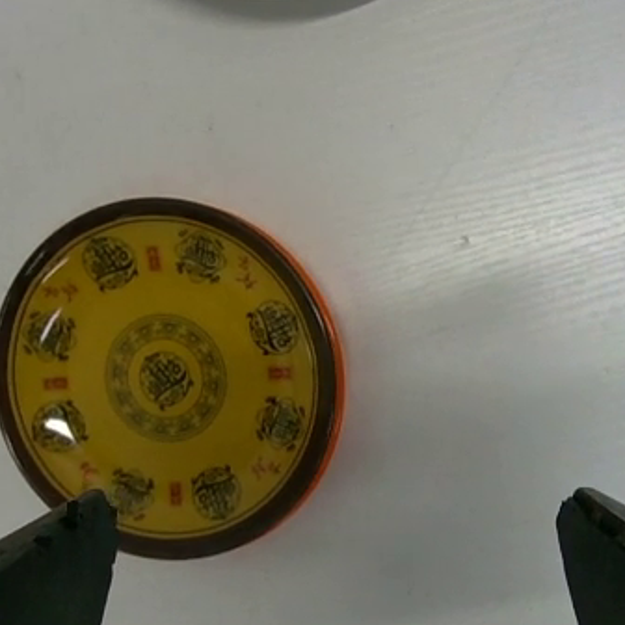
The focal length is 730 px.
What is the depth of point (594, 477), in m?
0.286
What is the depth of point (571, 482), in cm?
28.8
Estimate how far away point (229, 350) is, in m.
0.301
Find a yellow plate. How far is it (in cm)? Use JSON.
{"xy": [168, 365], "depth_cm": 30.6}
